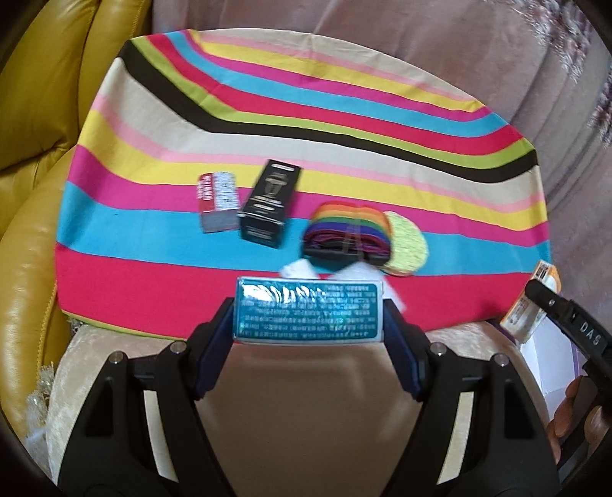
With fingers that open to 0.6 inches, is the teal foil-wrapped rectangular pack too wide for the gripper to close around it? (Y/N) Y
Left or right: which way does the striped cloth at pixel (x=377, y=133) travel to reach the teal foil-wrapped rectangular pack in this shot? left
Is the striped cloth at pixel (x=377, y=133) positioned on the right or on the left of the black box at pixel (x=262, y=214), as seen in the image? right
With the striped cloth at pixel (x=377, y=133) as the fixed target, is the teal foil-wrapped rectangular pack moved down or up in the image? up
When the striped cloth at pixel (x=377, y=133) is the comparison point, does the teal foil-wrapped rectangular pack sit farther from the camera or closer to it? closer
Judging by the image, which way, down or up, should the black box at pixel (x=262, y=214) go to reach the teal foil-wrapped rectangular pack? down
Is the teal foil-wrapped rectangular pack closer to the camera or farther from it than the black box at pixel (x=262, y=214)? closer
